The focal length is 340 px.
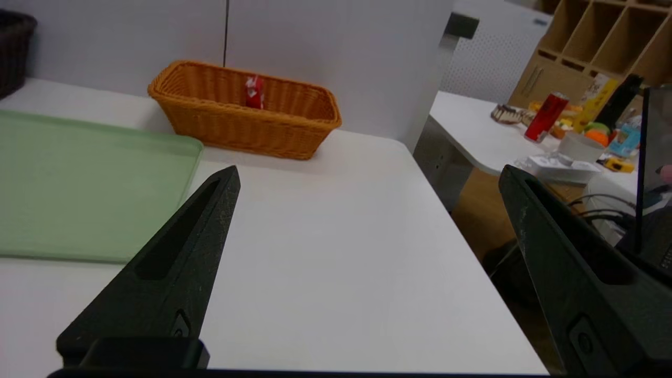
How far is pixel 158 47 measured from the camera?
0.616 metres

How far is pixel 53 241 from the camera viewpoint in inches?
13.26

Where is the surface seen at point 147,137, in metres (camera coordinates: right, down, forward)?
(-0.298, -0.084, 0.528)

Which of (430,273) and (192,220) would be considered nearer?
(192,220)

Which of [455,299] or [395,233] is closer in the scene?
[455,299]

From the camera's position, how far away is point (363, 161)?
0.652 metres

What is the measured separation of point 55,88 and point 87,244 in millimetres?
428

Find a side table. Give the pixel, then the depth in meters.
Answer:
(472, 126), 1.029 meters

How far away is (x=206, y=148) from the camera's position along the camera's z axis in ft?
1.821

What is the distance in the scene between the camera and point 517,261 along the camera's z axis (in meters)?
1.434

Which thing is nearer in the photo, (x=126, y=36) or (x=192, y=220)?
(x=192, y=220)

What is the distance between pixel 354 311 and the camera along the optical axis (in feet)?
1.174

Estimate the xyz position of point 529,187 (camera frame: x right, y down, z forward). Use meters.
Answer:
(0.059, -0.001, 0.105)

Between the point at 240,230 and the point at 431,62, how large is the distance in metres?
0.529

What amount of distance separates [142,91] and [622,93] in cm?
122.8

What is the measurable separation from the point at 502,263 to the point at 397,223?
1.245 m

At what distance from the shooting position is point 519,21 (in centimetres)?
138.4

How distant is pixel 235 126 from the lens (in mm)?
525
